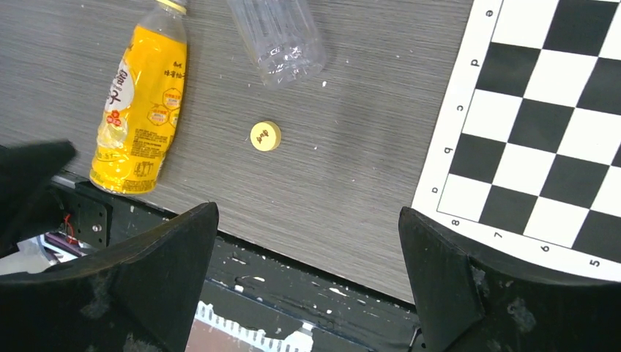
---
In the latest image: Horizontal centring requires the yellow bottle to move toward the right.
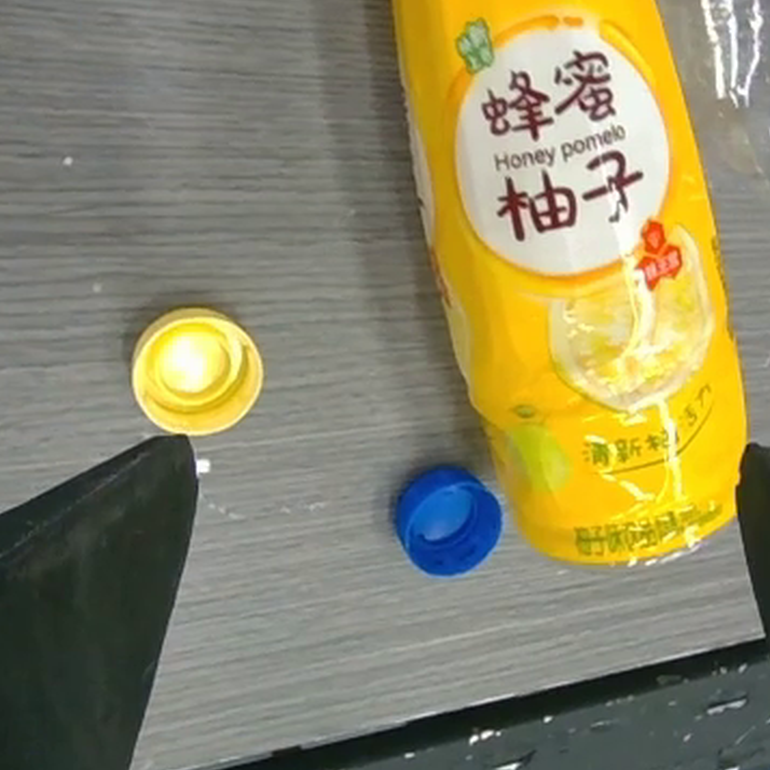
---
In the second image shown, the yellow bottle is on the right.
